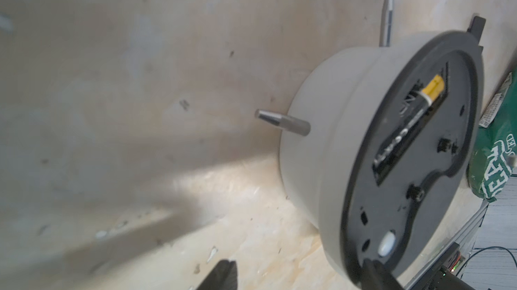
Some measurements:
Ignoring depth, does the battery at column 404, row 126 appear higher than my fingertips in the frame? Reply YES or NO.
YES
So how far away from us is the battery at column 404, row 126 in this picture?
0.089 metres
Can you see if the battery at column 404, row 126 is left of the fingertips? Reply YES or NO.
NO
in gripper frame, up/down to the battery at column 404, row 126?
up: 0.050 metres
